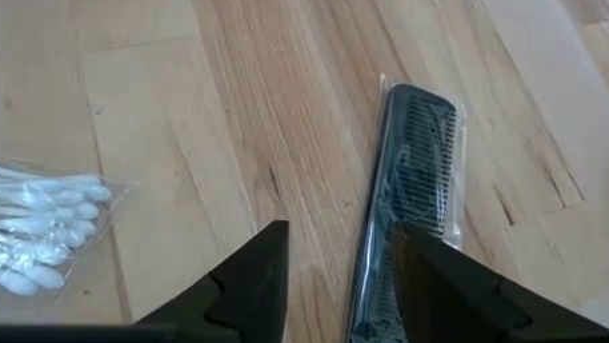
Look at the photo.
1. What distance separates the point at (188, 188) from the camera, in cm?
14.3
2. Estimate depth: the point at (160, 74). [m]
0.155
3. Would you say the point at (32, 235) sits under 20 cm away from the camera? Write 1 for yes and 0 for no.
1
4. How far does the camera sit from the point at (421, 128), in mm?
169
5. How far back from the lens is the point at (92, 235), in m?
0.130
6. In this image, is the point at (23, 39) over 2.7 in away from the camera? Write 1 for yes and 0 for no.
1
